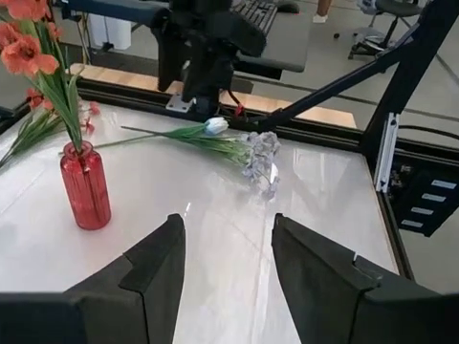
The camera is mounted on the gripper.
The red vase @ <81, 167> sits thirty-two centimetres from the gripper's fingertips.
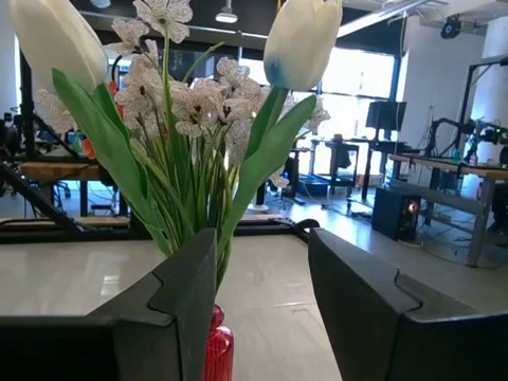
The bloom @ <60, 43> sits twelve centimetres from the gripper's fingertips.
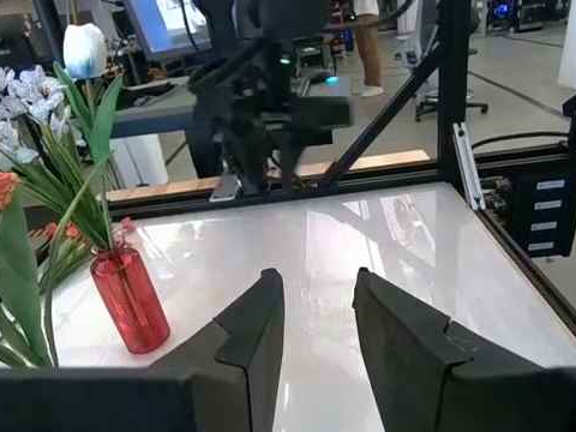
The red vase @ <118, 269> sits thirty-five centimetres from the gripper's fingertips.
